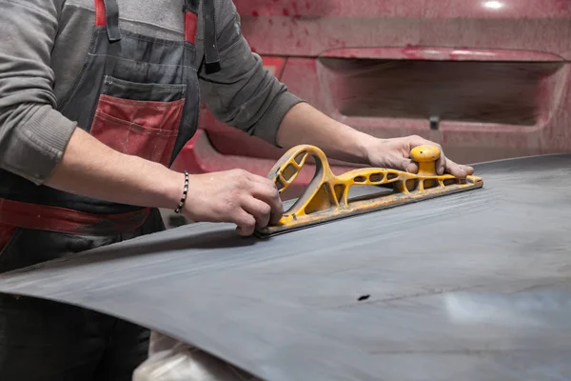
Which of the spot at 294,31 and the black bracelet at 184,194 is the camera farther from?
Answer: spot at 294,31
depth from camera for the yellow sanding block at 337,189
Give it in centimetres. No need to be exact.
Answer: 209
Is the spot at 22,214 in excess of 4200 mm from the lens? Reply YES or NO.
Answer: NO
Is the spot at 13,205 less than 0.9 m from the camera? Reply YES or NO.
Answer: NO
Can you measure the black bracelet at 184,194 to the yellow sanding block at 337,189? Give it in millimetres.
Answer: 343
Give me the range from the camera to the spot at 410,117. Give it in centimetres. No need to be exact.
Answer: 271
